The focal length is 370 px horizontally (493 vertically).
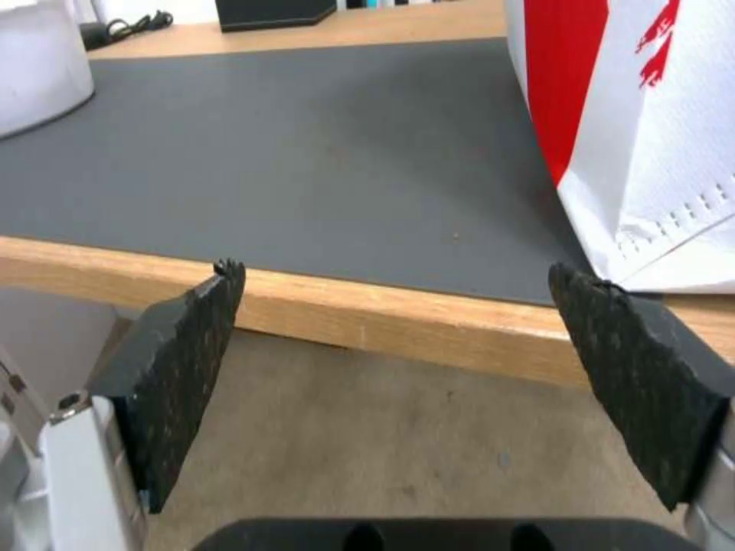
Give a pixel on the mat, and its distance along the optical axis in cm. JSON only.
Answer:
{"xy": [305, 145], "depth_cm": 32.6}

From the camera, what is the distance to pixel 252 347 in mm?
1314

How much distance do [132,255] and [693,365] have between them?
28.7 cm

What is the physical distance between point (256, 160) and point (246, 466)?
2.906 ft

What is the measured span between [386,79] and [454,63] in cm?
8.2

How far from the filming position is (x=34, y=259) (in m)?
0.264

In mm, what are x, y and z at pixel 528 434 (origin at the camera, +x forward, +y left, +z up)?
(990, -429, -322)

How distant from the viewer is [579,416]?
1.004 m

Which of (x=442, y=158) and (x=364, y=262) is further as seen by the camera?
(x=442, y=158)

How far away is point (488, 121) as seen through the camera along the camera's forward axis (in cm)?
31.4

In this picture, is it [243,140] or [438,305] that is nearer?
[438,305]

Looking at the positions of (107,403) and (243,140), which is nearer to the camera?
(107,403)

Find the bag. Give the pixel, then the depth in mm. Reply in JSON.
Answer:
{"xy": [651, 115], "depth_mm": 154}

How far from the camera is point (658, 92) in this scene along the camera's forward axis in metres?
0.150

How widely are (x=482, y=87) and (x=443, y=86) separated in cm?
4.0

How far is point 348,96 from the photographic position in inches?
15.58

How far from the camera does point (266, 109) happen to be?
1.312ft

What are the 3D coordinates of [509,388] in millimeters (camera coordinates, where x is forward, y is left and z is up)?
(1084, -412, -250)

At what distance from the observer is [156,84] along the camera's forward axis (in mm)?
521
